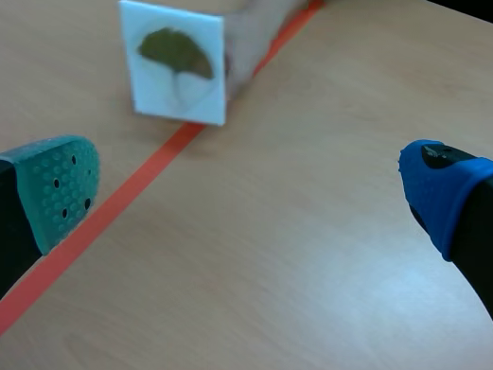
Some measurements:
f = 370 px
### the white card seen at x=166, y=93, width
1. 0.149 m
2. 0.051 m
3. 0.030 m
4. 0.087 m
4.

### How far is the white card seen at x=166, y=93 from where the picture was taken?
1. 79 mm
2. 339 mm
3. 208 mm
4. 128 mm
2.

